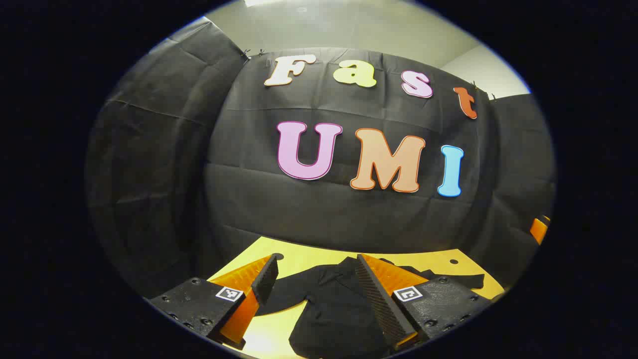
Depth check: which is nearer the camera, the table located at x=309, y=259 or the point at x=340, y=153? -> the table located at x=309, y=259
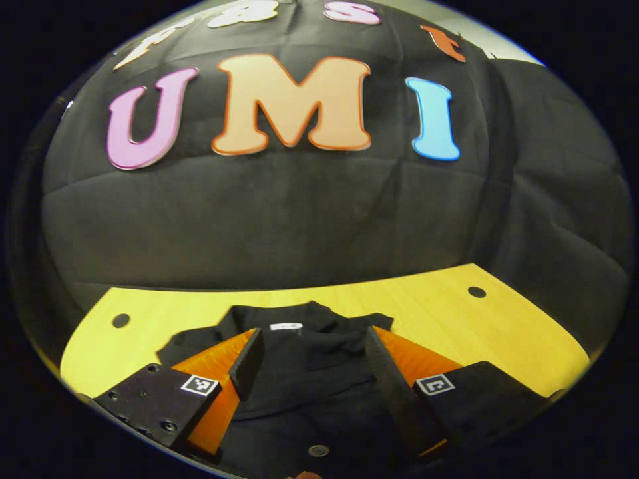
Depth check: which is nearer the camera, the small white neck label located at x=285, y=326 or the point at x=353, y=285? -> the small white neck label located at x=285, y=326
